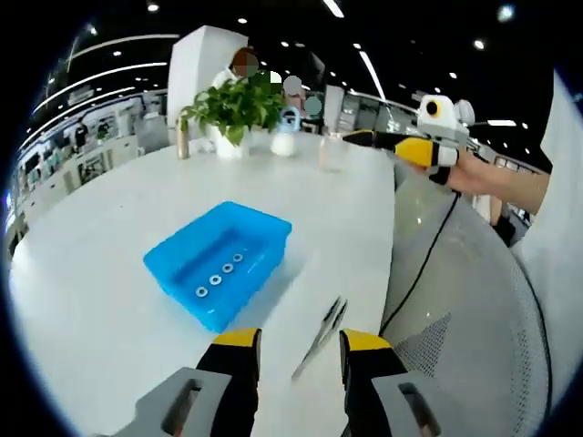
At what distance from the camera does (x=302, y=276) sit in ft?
0.866

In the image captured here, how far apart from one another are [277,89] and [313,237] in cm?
57.8

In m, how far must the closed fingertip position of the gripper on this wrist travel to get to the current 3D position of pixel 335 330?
0.108

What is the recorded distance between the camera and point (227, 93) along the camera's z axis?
1.510ft

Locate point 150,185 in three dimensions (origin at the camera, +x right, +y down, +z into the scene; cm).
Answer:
(-44.8, -15.0, 41.9)

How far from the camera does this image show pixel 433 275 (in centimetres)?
24.4

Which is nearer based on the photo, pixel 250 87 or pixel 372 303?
pixel 372 303

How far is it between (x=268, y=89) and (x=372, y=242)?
596mm

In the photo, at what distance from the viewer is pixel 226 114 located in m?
0.500

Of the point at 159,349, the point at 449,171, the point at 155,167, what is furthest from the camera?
the point at 155,167

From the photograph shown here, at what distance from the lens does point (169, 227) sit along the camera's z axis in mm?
297

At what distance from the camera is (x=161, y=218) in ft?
1.027

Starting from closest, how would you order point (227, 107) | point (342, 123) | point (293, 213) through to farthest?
point (293, 213) → point (227, 107) → point (342, 123)

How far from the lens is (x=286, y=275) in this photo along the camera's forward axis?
0.261m

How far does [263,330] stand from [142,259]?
0.742ft

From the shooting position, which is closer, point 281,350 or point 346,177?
point 281,350

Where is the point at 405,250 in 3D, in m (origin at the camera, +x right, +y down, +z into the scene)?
(0.197, 0.028, 0.332)

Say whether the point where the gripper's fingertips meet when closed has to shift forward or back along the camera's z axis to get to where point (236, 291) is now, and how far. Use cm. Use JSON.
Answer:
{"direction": "forward", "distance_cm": 6.4}

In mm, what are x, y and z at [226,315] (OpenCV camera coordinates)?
(-78, 81, 174)

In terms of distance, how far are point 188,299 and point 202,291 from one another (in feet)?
0.213

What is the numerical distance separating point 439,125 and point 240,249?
34.5 centimetres

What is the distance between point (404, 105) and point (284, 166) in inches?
206.52

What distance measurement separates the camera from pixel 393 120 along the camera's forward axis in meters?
4.350

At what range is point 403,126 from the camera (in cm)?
434.4

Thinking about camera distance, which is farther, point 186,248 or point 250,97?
point 250,97

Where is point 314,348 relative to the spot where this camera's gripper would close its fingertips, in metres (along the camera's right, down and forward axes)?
(0.009, 0.063, 0.067)

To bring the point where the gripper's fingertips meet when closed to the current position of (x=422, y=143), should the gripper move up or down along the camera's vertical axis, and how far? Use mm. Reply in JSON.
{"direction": "up", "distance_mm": 153}
